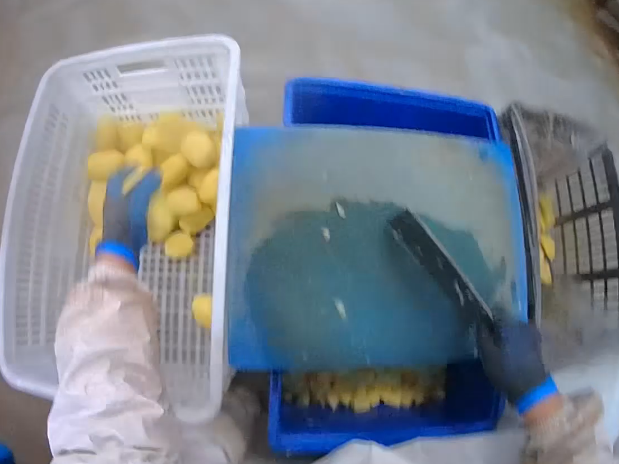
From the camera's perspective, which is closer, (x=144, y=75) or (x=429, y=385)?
(x=144, y=75)

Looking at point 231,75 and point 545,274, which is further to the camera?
point 545,274

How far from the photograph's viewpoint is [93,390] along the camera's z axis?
0.228 m

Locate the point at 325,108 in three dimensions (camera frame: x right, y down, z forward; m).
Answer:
(0.029, -0.202, 0.543)

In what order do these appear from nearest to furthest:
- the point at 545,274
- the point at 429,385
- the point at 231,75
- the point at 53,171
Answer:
the point at 231,75
the point at 53,171
the point at 429,385
the point at 545,274

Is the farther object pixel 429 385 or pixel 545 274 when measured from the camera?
pixel 545 274

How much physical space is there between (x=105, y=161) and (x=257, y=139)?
0.420 m

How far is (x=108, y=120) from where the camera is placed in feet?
2.191

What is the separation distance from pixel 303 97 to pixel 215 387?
0.454 m

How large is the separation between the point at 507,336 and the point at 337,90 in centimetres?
44.3

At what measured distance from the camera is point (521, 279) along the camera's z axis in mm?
479

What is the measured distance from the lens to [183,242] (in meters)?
0.705

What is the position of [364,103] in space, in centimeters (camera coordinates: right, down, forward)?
(9.6, -21.6, 55.0)

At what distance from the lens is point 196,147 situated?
0.667 metres

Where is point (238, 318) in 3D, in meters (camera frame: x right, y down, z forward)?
(-0.092, 0.113, 0.438)

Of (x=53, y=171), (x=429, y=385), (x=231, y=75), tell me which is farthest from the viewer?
(x=429, y=385)

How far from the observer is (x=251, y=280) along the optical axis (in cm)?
44.7

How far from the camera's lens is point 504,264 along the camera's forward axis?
0.482m

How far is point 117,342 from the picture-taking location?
27.3cm

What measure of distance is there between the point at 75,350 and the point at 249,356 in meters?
0.233

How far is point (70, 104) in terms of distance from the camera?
1.826 feet

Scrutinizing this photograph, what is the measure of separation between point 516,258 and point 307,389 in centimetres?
44.6

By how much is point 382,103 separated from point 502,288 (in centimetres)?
35.8
